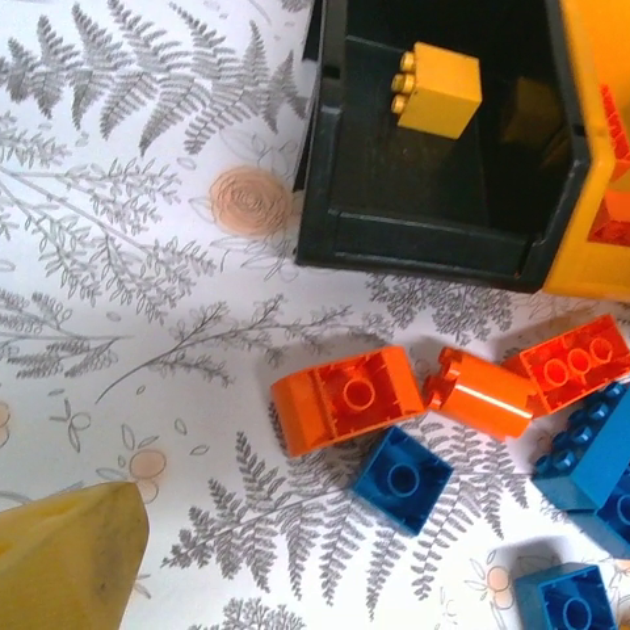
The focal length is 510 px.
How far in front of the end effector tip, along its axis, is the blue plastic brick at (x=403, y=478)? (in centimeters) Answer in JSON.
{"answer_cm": 9.0}
